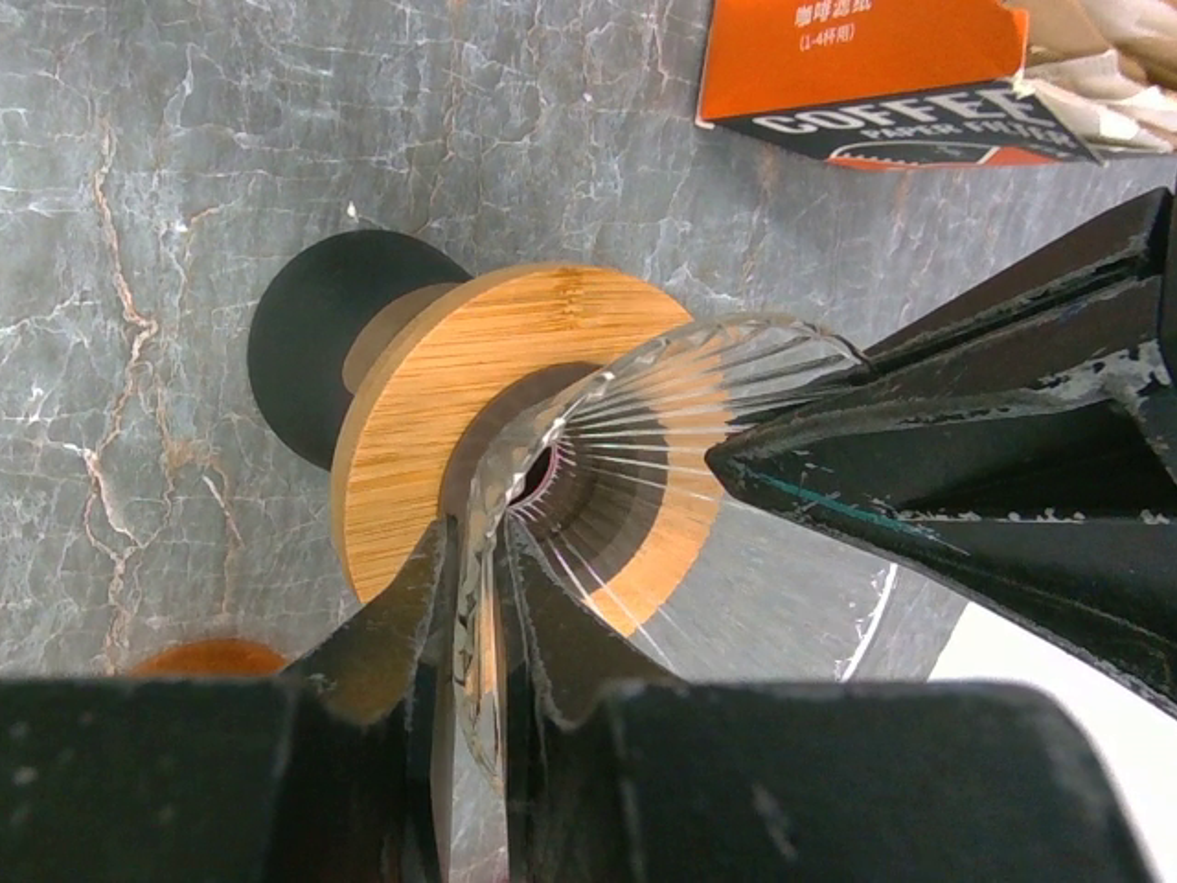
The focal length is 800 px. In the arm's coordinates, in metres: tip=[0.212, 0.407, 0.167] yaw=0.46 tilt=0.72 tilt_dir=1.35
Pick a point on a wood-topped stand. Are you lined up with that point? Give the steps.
Wood-topped stand: pixel (405, 354)
Spot straight below the gripper: (435, 499)
Gap right in the image ≈ -0.005 m
Gap up in the image ≈ 0.030 m
Image right, in the arm's axes = (cos(yaw), sin(yaw)) = (cos(0.46), sin(0.46)) = (0.896, 0.444)
Image up, in the arm's axes = (-sin(yaw), cos(yaw)) = (-0.444, 0.896)
Move = gap right × image right + gap up × image up = -0.005 × (0.896, 0.444) + 0.030 × (-0.444, 0.896) = (-0.018, 0.025) m
Goal = tip + move = (0.212, 0.407) + (-0.018, 0.025) = (0.194, 0.432) m
Distance to move = √((-0.018)² + 0.025²) = 0.031 m
Lined up (within 0.02 m)? 0.031 ≥ 0.02, so no
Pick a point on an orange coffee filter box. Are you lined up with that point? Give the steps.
Orange coffee filter box: pixel (870, 83)
Spot straight below the gripper: (435, 499)
Gap right in the image ≈ 0.187 m
Gap up in the image ≈ 0.089 m
Image right, in the arm's axes = (cos(yaw), sin(yaw)) = (cos(0.46), sin(0.46)) = (0.896, 0.444)
Image up, in the arm's axes = (-sin(yaw), cos(yaw)) = (-0.444, 0.896)
Move = gap right × image right + gap up × image up = 0.187 × (0.896, 0.444) + 0.089 × (-0.444, 0.896) = (0.128, 0.163) m
Goal = tip + move = (0.212, 0.407) + (0.128, 0.163) = (0.340, 0.570) m
Distance to move = √(0.128² + 0.163²) = 0.207 m
Lined up (within 0.02 m)? 0.207 ≥ 0.02, so no
